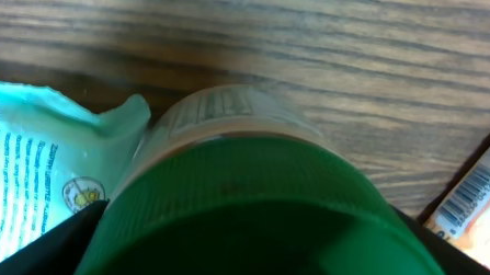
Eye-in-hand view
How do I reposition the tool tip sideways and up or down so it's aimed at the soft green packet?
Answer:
left by 0.065 m, then up by 0.013 m
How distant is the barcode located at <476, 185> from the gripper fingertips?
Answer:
around 0.097 m
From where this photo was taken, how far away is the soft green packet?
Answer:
around 0.100 m
